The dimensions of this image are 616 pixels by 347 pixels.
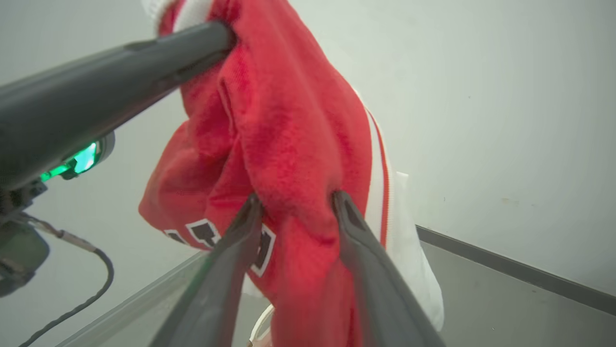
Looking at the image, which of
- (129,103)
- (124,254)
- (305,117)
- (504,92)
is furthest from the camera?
(124,254)

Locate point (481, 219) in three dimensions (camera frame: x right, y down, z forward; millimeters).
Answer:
(412, 63, 549)

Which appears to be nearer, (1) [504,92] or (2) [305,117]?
(2) [305,117]

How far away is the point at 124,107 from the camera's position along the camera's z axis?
0.079m

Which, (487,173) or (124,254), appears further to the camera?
(124,254)

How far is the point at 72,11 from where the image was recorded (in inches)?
15.99

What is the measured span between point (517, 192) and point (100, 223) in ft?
3.050

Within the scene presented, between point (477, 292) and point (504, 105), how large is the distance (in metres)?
0.431

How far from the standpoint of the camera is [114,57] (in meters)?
0.074

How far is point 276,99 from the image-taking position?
96 millimetres

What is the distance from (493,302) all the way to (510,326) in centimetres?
5.8

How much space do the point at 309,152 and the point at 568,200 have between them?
573mm

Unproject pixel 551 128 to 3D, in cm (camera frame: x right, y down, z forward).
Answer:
(41.8, -11.0, 38.4)

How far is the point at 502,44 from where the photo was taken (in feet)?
1.245

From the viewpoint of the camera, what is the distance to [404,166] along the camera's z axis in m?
0.631

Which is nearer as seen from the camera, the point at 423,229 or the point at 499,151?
the point at 499,151

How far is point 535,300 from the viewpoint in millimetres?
507

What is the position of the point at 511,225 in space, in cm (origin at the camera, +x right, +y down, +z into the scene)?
(45.1, 7.3, 50.7)

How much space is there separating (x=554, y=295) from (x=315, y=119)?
0.735 metres

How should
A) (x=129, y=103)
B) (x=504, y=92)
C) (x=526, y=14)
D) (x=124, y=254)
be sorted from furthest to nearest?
(x=124, y=254), (x=504, y=92), (x=526, y=14), (x=129, y=103)

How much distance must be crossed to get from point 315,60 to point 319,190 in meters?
0.062

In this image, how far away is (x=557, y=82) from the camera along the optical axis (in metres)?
0.352

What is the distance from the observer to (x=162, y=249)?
663 mm
